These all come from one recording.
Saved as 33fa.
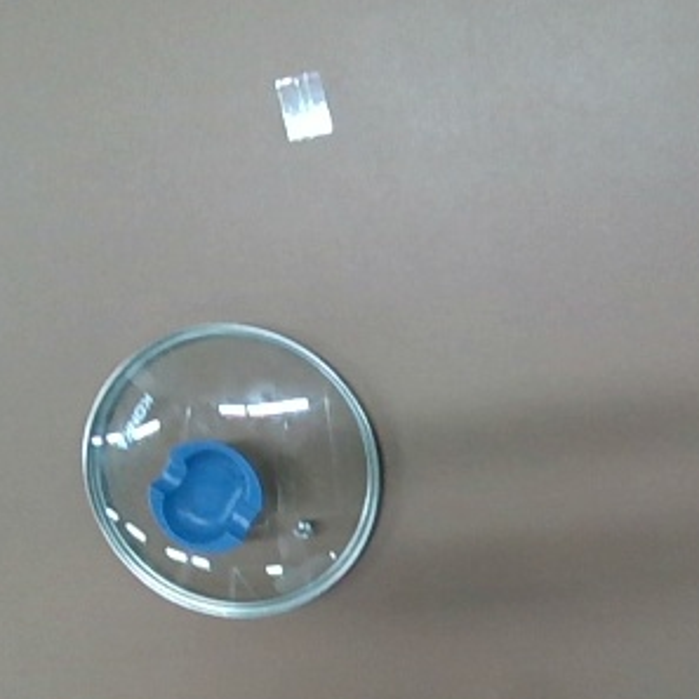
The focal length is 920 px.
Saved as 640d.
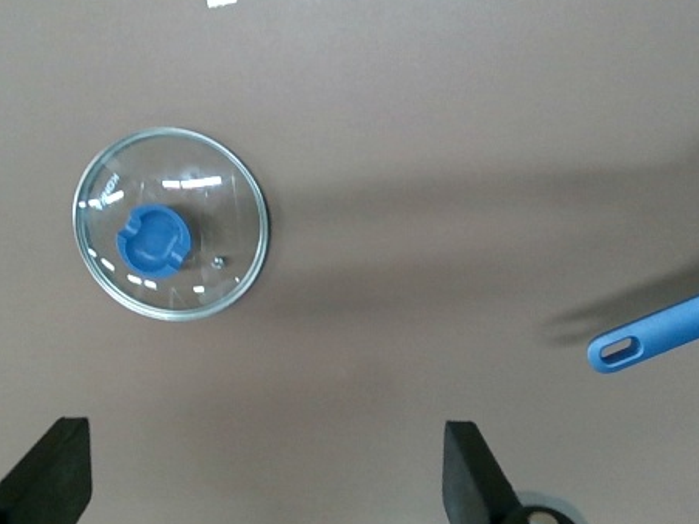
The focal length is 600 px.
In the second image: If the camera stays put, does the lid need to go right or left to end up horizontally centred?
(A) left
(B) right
(B) right
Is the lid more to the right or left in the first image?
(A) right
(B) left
(B) left
